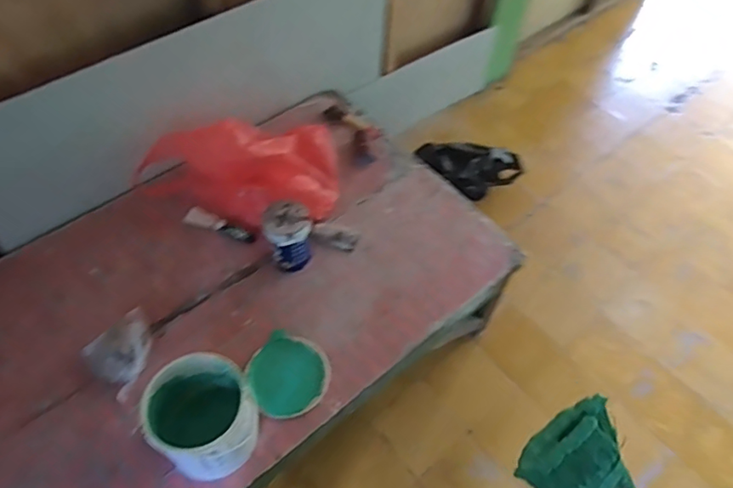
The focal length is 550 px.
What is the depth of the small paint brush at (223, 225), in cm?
140.3
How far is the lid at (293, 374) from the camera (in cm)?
118.9
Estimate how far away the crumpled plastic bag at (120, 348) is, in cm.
116.8
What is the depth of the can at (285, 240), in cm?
131.1
